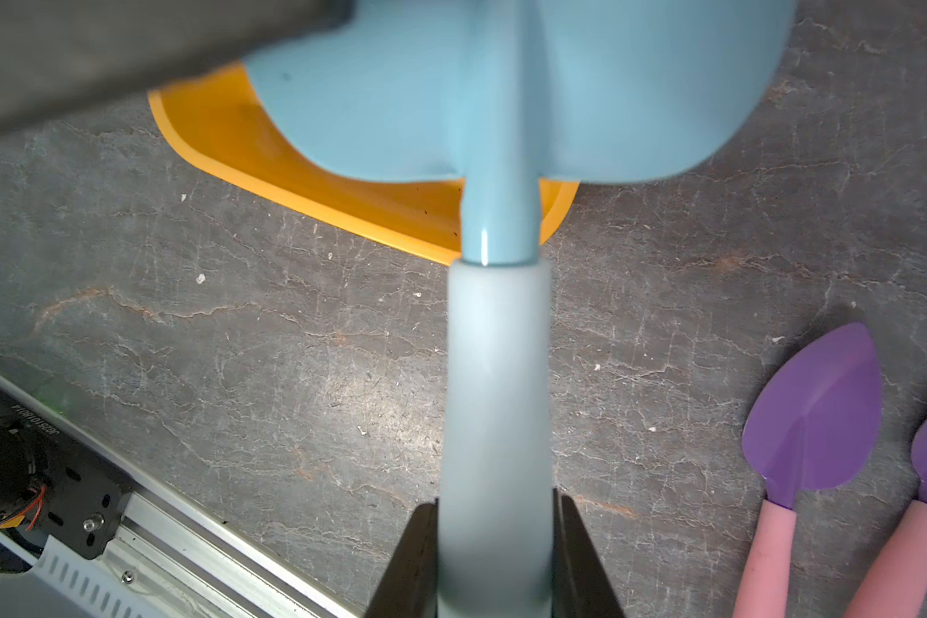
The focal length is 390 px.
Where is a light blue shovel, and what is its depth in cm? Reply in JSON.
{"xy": [503, 84], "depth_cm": 5.8}
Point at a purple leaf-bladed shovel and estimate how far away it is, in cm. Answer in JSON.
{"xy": [811, 430], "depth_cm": 23.9}
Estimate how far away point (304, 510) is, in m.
0.296
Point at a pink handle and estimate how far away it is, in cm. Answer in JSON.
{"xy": [883, 609], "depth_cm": 22.2}
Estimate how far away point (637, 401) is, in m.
0.261
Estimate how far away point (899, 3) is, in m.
0.231
